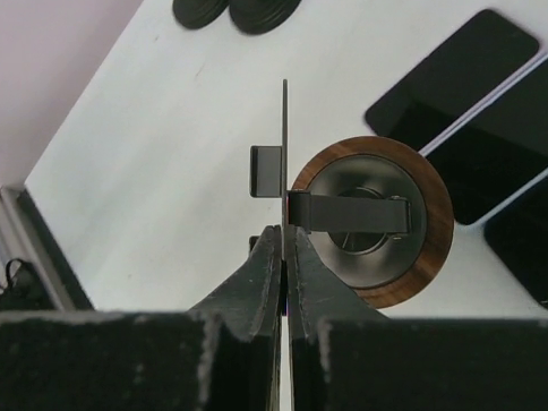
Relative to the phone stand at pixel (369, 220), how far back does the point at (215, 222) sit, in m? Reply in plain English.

The point at (215, 222) is farther from the camera than the phone stand at pixel (369, 220) by 0.293m.

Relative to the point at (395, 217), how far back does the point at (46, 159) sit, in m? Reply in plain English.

The point at (46, 159) is farther from the camera than the point at (395, 217) by 0.552m.

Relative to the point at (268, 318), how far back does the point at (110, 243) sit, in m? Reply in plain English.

The point at (110, 243) is farther from the camera than the point at (268, 318) by 0.507m.

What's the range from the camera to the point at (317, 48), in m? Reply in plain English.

The depth of the point at (317, 48) is 0.480m.

